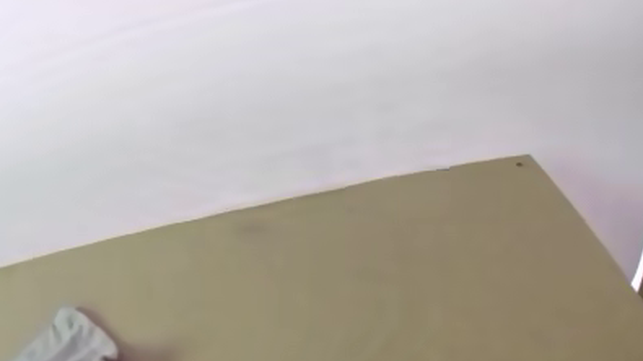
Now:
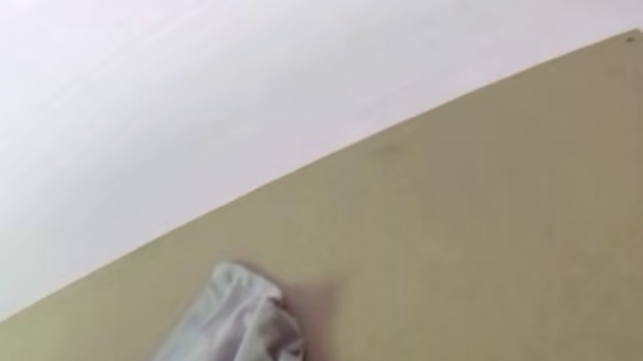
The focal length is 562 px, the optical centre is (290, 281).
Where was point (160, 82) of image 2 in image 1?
[48, 109]
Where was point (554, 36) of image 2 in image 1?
[445, 145]
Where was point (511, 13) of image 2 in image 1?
[408, 116]
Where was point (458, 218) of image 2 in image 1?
[304, 312]
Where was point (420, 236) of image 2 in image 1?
[263, 322]
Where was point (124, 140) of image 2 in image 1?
[1, 159]
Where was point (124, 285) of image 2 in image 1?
out of view
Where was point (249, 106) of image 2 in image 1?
[128, 153]
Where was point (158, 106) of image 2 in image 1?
[41, 133]
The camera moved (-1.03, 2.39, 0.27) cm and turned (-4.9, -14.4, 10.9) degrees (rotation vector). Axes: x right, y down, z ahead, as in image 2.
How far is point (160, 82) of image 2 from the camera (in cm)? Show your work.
In image 1: (48, 109)
Lens distortion: too large to triangulate
Depth ≈ 55.6 cm
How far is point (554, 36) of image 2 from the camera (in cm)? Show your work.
In image 1: (445, 145)
Lens distortion: too large to triangulate
Depth ≈ 52.4 cm
